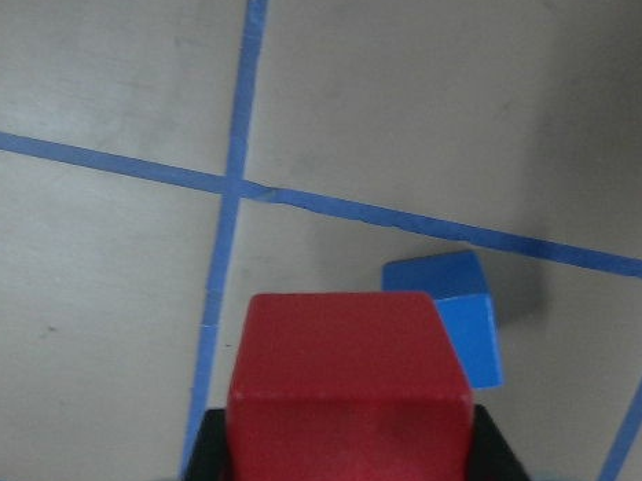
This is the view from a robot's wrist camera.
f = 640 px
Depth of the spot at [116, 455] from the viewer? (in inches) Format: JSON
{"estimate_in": 15.8}
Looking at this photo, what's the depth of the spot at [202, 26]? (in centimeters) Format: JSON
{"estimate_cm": 30.0}
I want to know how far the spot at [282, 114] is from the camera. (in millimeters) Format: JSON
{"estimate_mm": 313}
